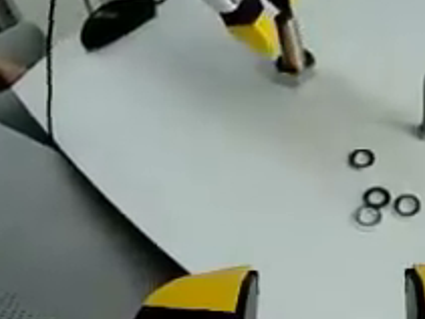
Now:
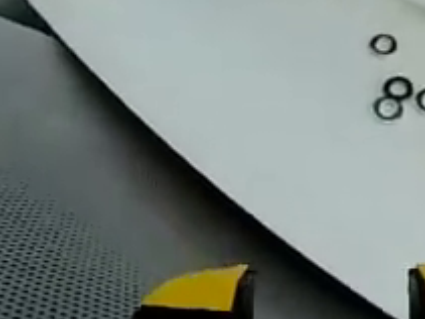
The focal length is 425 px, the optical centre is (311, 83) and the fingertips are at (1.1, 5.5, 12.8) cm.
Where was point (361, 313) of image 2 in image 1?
out of view
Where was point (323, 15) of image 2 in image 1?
[304, 133]
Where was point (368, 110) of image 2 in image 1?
[349, 219]
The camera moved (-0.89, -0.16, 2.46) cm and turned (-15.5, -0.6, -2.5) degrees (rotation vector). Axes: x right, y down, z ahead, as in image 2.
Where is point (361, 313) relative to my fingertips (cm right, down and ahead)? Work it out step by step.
In image 1: out of view, so can't triangulate
Depth by eye: about 20.7 cm
Right of the camera: about 2.7 cm
Down from the camera: about 12.6 cm
From the fingertips = (right, down, depth) - fingertips = (2.7, 12.6, 20.7) - (1.1, 5.5, 12.8) = (1.6, 7.1, 7.9) cm
Between the fingers? no
